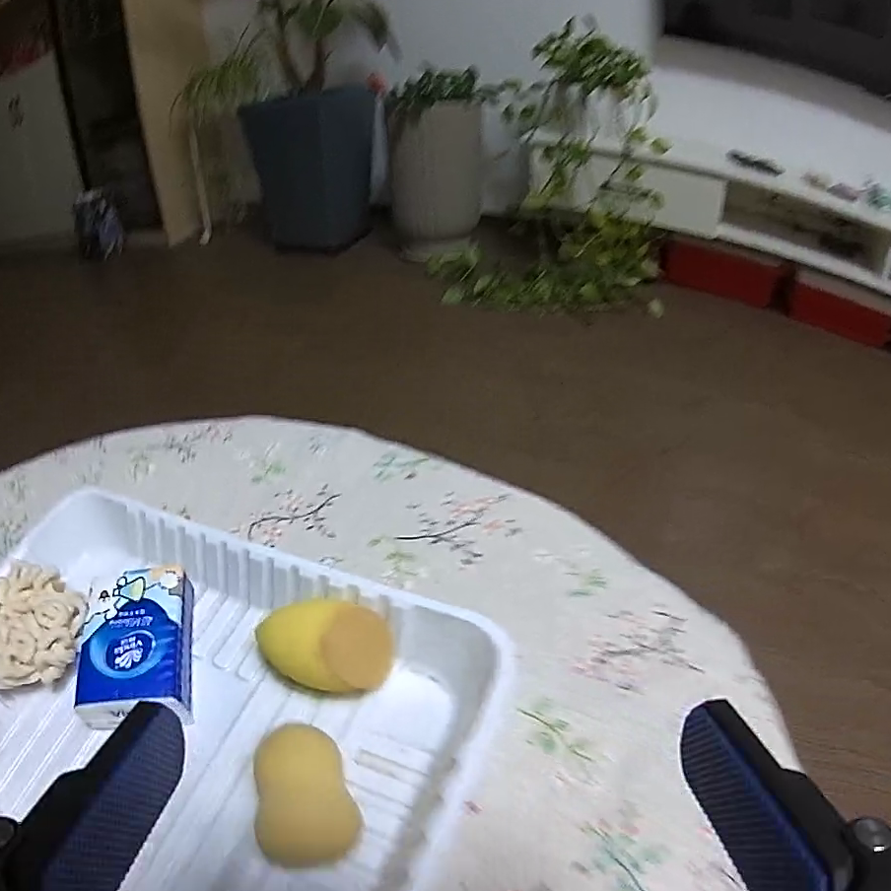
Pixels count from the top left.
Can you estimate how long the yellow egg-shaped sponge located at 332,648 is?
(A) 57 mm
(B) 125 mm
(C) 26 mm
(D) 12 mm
A
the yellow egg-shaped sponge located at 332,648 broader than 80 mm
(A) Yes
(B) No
B
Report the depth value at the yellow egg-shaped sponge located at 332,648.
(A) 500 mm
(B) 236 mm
B
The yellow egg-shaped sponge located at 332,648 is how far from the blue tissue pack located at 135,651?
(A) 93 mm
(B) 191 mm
A
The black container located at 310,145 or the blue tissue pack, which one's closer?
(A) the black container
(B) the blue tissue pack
B
